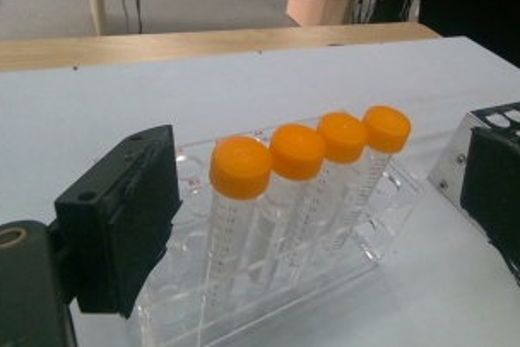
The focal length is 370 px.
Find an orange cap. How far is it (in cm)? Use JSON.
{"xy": [240, 166], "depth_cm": 12.3}
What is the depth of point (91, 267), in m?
0.066
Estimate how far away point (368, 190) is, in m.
0.179
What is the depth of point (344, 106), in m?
0.390
